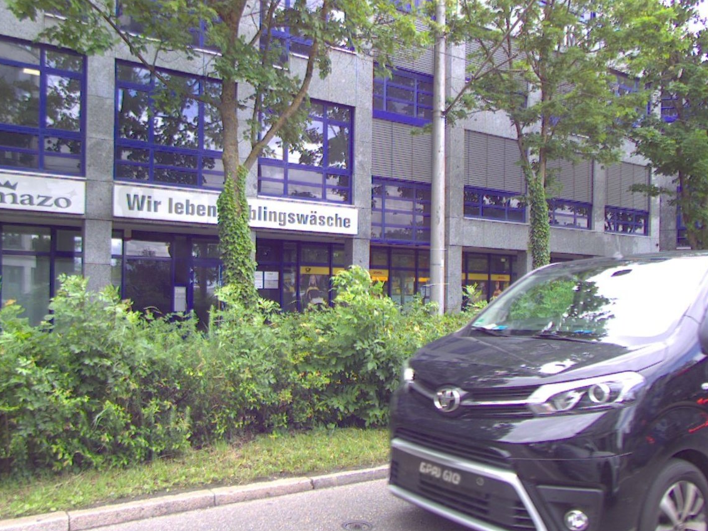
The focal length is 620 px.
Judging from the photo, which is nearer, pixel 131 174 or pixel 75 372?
pixel 75 372

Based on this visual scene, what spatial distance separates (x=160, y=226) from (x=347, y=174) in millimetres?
5625

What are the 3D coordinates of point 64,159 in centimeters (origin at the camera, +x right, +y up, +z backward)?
(-664, 234, -1373)

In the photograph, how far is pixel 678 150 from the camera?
1883 cm

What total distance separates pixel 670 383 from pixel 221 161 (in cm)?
917

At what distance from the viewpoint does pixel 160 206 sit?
14622 millimetres

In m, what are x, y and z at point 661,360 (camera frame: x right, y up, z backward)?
(1.76, -0.53, -3.68)

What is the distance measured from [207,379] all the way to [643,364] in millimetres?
3630

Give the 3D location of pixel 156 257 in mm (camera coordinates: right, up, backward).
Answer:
(-5732, 233, -17453)

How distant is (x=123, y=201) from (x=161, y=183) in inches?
43.0

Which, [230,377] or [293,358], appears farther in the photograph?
[293,358]

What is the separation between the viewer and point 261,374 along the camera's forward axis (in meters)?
5.83

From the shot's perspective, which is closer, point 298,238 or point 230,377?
point 230,377

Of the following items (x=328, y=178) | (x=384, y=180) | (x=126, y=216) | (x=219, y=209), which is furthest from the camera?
(x=384, y=180)

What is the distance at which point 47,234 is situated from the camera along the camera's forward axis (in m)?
15.7

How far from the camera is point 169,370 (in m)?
5.37

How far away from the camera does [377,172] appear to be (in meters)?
19.4

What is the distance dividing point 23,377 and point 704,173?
65.7ft

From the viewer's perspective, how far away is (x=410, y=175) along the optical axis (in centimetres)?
2010

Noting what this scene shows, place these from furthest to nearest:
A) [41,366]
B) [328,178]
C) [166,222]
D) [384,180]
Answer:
[384,180] > [328,178] > [166,222] > [41,366]

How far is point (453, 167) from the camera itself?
20.5 m

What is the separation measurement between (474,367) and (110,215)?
11.7m

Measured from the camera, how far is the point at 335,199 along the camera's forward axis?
700 inches
